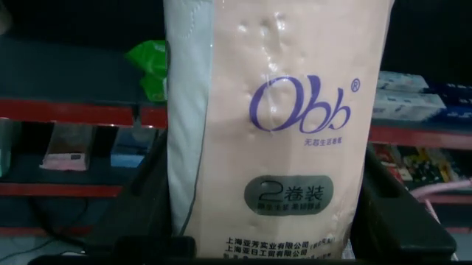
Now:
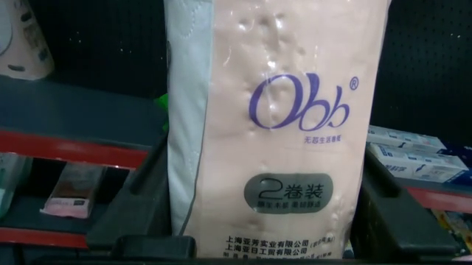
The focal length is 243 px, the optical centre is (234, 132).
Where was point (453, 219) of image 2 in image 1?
[433, 152]
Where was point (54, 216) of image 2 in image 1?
[55, 171]
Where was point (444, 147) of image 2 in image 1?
[426, 86]
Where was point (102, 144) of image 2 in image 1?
[77, 104]
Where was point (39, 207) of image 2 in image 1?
[38, 164]
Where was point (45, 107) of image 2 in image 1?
[12, 67]
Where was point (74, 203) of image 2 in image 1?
[71, 158]
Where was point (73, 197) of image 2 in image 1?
[69, 152]
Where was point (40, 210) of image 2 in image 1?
[40, 166]
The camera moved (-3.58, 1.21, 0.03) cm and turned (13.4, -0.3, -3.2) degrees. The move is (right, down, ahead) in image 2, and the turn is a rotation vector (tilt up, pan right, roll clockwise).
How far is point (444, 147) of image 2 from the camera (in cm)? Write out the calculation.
In image 1: (426, 86)
Lens distortion: small
Without the rotation = (426, 86) rotated by (-13.4, 0.3, 3.2) degrees = (427, 154)
Disparity in x = 427 - 444 = -17 px
Pixels from centre = 427 - 234 = 193 px
Depth = (focal length · move right - pixels from centre · move ahead) / disparity = (243 · (-3.58) - 193 · 0.03) / (-17) = (-869.94 - 5.79) / (-17) = -875.73 / (-17) = 51.5 cm
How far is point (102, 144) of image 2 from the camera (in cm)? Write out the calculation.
In image 1: (77, 104)
Lens distortion: small
Without the rotation = (77, 104) rotated by (-13.4, 0.3, 3.2) degrees = (80, 152)
Disparity in x = 80 - 102 = -22 px
Pixels from centre = 80 - 234 = -154 px
Depth = (focal length · move right - pixels from centre · move ahead) / disparity = (243 · (-3.58) - (-154) · 0.03) / (-22) = (-869.94 - (-4.62)) / (-22) = -865.32 / (-22) = 39.3 cm
